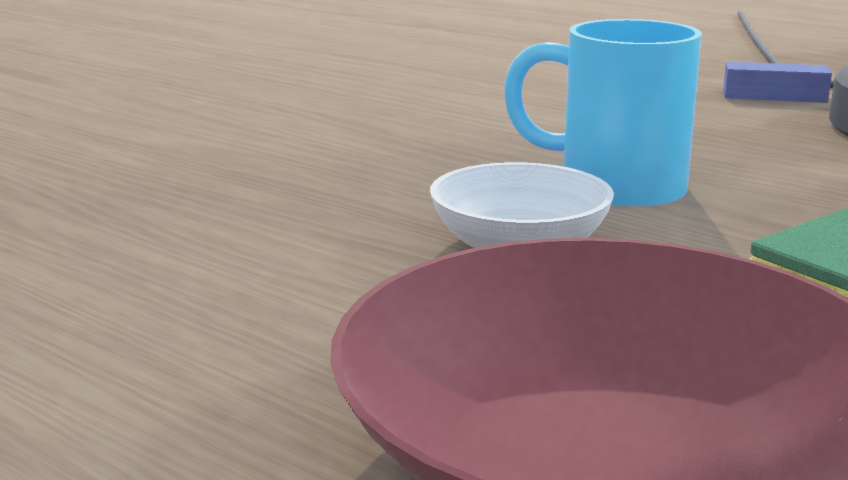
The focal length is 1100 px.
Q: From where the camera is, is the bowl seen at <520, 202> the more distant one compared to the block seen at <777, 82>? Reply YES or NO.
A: NO
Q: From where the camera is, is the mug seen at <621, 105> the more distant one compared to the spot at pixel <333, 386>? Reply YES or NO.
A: YES
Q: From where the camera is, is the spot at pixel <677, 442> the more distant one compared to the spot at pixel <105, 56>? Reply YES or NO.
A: NO
